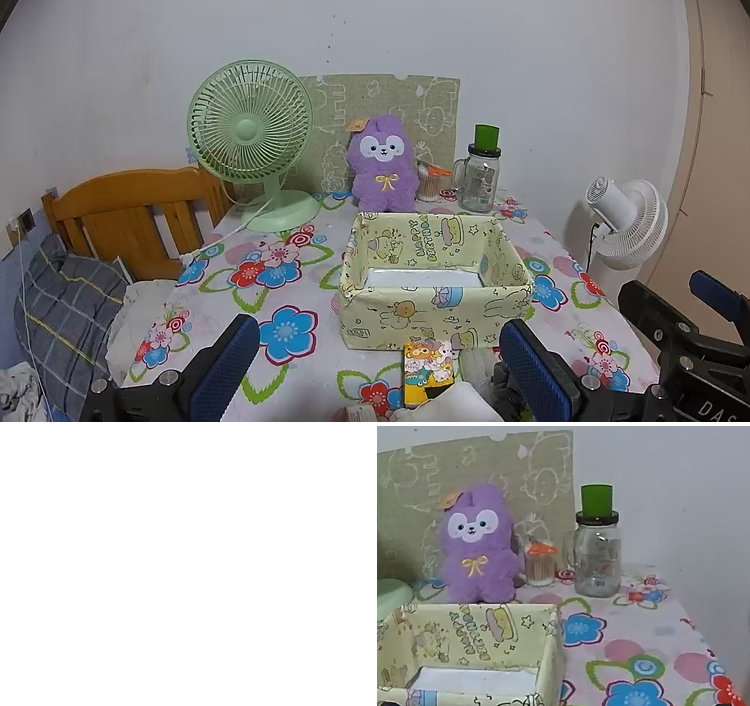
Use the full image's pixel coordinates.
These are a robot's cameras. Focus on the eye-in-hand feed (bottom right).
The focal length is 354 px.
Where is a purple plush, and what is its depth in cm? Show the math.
Location: (479, 545)
Endpoints: (439, 544), (511, 543)
Size in pixels = sqrt((511 - 439)^2 + (544 - 543)^2) = 72 px
True size ≈ 12.8 cm
Depth = focal length * true size / size in pixels = 354 * 12.8 / 72 = 62.9 cm
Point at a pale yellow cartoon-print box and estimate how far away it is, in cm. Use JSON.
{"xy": [456, 700], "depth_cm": 25.3}
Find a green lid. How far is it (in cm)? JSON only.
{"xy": [597, 500], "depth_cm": 53.5}
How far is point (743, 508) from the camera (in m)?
0.67
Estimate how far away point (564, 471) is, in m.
0.63
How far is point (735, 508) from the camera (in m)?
0.67
